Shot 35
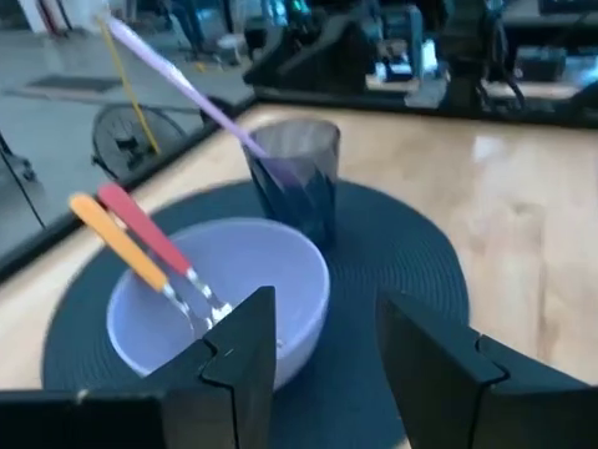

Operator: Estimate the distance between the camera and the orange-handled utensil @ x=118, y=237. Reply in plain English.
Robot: The camera is 28.2 centimetres from the orange-handled utensil @ x=118, y=237.
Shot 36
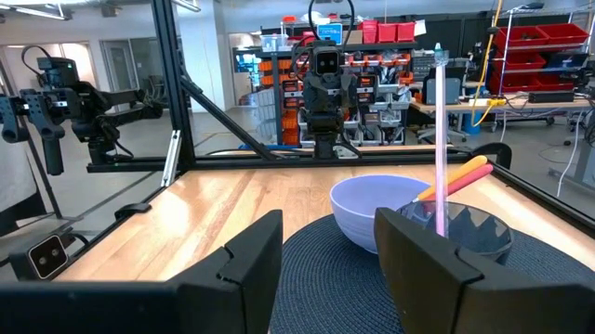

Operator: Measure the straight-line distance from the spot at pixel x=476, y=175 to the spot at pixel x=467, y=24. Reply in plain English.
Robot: My estimate is 480.5 centimetres.
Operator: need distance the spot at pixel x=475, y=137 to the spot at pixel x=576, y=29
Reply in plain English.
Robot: About 176.8 centimetres.
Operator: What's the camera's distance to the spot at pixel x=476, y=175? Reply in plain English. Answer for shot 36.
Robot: Estimated at 35.7 centimetres.
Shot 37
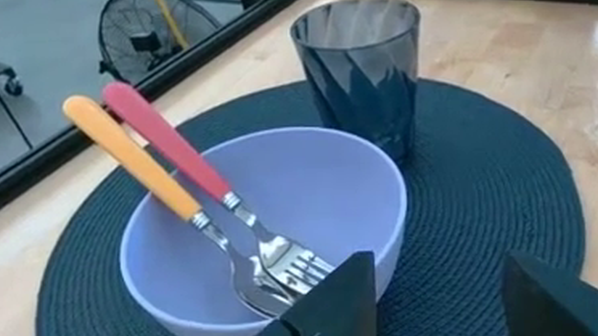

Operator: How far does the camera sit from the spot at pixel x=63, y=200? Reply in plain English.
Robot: It's 44.8 centimetres away.
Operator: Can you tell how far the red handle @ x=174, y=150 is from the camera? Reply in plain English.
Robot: The camera is 31.3 centimetres from the red handle @ x=174, y=150.
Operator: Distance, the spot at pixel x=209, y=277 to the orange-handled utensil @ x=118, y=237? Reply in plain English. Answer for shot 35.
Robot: approx 7.7 centimetres
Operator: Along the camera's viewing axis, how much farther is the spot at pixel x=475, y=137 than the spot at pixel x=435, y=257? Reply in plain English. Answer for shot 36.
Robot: I'd say 349.3 centimetres.
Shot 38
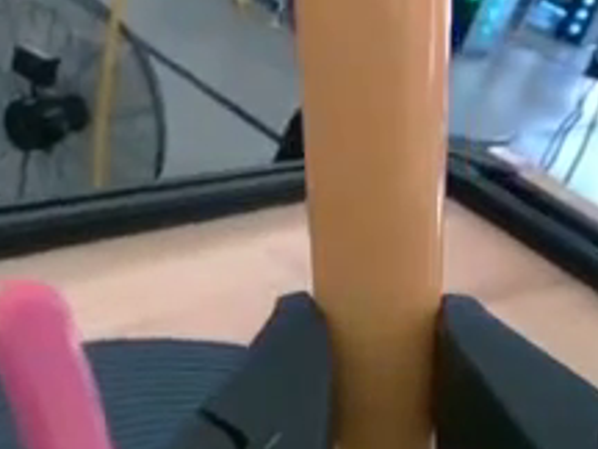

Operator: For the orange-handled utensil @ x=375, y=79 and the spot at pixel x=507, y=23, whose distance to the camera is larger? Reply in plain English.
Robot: It would be the spot at pixel x=507, y=23.
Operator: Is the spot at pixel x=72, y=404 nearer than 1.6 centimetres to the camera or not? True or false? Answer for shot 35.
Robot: false
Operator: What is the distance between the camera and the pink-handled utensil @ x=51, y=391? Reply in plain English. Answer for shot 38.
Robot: The pink-handled utensil @ x=51, y=391 sits about 16.6 centimetres away.
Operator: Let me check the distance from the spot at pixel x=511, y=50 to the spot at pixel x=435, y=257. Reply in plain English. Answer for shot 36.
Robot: I get 443.4 centimetres.
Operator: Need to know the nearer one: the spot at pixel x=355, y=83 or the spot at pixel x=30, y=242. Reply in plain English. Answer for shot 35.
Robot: The spot at pixel x=355, y=83 is closer to the camera.
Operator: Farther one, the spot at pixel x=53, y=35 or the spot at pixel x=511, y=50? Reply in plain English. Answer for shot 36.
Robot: The spot at pixel x=53, y=35 lies farther out.
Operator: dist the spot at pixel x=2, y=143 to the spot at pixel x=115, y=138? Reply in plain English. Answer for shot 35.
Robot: 144.4 centimetres or so.
